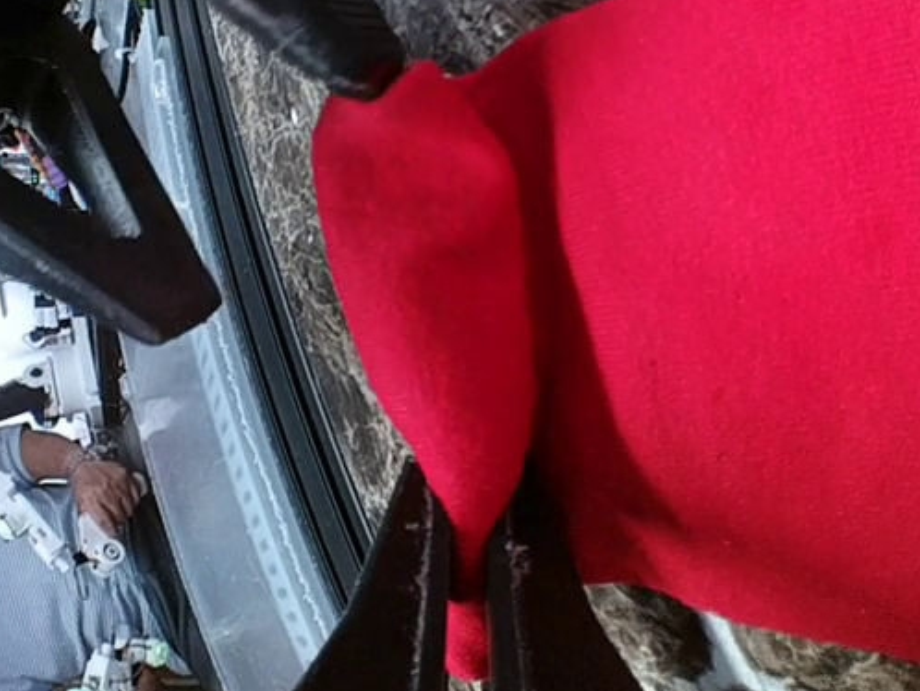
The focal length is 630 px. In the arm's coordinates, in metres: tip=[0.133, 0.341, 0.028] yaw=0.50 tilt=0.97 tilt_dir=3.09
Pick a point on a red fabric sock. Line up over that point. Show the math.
Red fabric sock: pixel (725, 252)
Spot straight below the gripper: (529, 464)
Offset right in the picture ≈ 0.027 m
Offset up in the picture ≈ 0.033 m
Picture right, in the arm's axes = (cos(yaw), sin(yaw)) = (cos(0.50), sin(0.50)) = (0.878, 0.479)
Picture up, in the arm's axes = (-sin(yaw), cos(yaw)) = (-0.479, 0.878)
Move = offset right * picture right + offset up * picture up = 0.027 * (0.878, 0.479) + 0.033 * (-0.479, 0.878) = (0.008, 0.042) m
New position = tip + move = (0.133, 0.341) + (0.008, 0.042) = (0.141, 0.383) m
Length of the move = sqrt(0.008^2 + 0.042^2) = 0.043 m
Lined up to begin with (within 0.02 m)? 0.043 >= 0.02, so no
